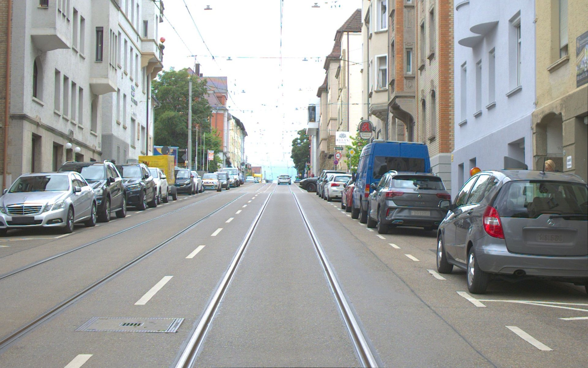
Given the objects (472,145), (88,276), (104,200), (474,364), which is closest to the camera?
(474,364)

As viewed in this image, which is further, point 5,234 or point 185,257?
point 5,234

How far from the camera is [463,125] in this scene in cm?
3882

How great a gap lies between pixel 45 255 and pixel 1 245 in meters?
3.17

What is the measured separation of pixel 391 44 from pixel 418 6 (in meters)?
11.5

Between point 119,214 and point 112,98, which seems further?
point 112,98

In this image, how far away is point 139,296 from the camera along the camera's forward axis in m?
12.4

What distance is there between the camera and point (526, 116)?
26377mm

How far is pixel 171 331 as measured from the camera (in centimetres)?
983

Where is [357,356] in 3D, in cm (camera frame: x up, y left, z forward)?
(-143, -53, 860)

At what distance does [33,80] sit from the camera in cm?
3721

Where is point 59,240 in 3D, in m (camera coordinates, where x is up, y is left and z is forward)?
(-1.25, 4.86, 21.91)

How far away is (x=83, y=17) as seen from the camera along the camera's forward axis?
4582 cm

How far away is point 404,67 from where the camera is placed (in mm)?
48660

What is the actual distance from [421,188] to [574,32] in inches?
202

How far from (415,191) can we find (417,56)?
22756mm

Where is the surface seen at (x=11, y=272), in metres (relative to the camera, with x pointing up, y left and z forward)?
(-1.31, 4.02, 15.03)

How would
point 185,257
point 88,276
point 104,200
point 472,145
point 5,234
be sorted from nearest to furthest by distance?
1. point 88,276
2. point 185,257
3. point 5,234
4. point 104,200
5. point 472,145

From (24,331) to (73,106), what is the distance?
35764 mm

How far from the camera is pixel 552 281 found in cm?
1306

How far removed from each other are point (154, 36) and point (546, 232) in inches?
2258

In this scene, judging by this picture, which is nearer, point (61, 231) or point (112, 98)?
point (61, 231)

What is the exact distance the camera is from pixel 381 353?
8774mm
